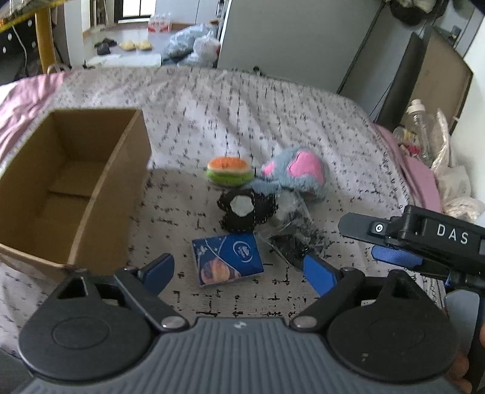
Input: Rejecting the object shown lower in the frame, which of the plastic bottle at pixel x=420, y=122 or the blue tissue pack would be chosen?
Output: the plastic bottle
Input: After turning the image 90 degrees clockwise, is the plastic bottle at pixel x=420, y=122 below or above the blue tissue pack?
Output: below
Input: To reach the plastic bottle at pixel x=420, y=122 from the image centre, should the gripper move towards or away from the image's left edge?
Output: away from
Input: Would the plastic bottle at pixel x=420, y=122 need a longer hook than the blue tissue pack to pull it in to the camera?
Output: yes
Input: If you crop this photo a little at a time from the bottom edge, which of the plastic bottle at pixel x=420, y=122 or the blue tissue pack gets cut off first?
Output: the blue tissue pack
